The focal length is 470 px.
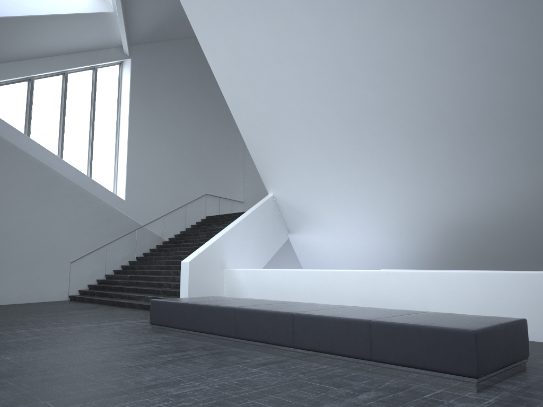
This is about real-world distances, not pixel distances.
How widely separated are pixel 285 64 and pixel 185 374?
8147 mm

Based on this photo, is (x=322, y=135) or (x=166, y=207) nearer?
(x=322, y=135)

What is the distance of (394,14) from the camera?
27.7ft

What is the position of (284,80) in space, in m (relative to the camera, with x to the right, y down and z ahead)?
(0.32, -3.07, 11.69)

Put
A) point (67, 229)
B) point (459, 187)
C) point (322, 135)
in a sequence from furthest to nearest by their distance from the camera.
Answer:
point (67, 229), point (322, 135), point (459, 187)

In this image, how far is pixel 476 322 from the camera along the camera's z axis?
501 cm

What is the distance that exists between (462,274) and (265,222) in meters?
8.58

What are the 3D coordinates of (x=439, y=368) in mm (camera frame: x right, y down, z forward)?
(1637, 1611, 4586)

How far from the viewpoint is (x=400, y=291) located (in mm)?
9108

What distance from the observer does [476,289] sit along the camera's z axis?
808 centimetres

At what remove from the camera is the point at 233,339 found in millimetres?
6749

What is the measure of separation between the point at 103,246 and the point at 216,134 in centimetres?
917

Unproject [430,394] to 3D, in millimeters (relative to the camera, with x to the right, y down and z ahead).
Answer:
(1455, 1746, 4308)

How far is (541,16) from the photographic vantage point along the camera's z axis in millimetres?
6962

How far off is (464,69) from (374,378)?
5963 mm

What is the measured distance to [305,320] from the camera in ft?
19.1

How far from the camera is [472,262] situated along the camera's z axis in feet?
41.2

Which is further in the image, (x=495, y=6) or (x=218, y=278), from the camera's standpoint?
(x=218, y=278)

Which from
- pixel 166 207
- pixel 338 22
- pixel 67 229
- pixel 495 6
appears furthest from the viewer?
pixel 166 207

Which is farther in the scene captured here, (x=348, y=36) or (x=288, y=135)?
(x=288, y=135)

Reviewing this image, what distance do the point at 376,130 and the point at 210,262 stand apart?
5.36m

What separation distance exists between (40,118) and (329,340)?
14375mm

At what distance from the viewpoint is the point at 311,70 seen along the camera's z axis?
35.6 feet
